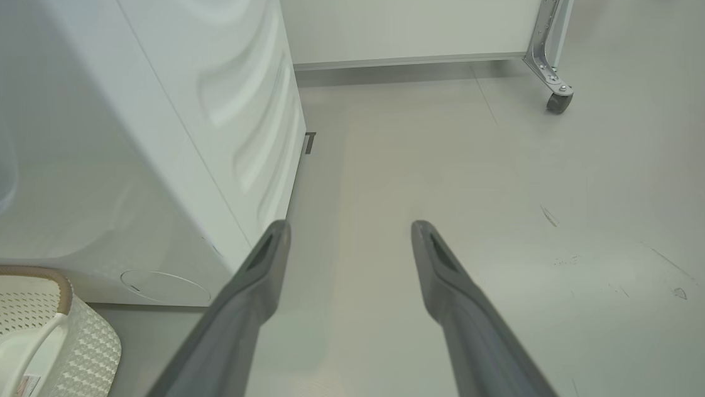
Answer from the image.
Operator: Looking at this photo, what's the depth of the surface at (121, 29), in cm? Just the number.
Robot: 20.3
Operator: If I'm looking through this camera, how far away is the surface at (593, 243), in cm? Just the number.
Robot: 50.1
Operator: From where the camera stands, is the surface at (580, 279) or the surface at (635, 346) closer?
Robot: surface at (635, 346)
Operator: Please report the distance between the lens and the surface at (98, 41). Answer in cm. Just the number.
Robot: 18.5
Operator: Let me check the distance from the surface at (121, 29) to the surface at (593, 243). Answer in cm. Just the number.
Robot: 64.4
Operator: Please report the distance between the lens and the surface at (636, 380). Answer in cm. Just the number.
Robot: 35.3
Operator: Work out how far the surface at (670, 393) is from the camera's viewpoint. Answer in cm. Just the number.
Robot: 33.9
